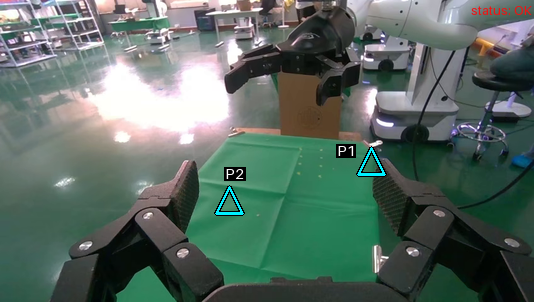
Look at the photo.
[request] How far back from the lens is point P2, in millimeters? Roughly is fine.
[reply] 892 millimetres.
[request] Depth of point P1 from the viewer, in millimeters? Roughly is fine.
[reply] Around 1062 millimetres.
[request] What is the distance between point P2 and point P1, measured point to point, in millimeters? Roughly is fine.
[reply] My estimate is 568 millimetres.
